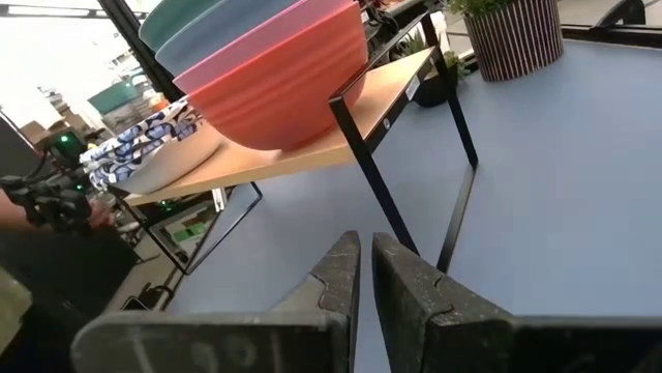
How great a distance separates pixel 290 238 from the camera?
48.4 centimetres

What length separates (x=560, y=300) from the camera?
226mm

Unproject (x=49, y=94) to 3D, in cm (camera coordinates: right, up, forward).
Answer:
(-298.3, 97.7, 345.4)

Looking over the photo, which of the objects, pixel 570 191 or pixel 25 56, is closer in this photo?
pixel 570 191

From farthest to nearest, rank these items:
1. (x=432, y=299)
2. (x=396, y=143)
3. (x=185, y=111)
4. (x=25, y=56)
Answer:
1. (x=25, y=56)
2. (x=396, y=143)
3. (x=185, y=111)
4. (x=432, y=299)

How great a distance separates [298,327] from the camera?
3.4 centimetres

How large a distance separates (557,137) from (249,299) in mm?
405

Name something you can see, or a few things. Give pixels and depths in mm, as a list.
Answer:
- red bowl (279, 93): 232 mm

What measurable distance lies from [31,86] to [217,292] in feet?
14.040

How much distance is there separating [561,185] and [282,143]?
26.1 cm

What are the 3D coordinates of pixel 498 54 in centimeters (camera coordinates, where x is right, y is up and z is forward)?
(27.7, 22.9, 56.8)

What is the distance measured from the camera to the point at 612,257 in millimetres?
234

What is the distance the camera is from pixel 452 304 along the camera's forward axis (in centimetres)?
6.1

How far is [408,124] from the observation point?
0.623 m

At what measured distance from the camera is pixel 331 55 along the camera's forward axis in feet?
0.746

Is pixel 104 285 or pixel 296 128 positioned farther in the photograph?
pixel 104 285

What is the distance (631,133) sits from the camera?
0.329m

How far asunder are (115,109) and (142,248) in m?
1.632
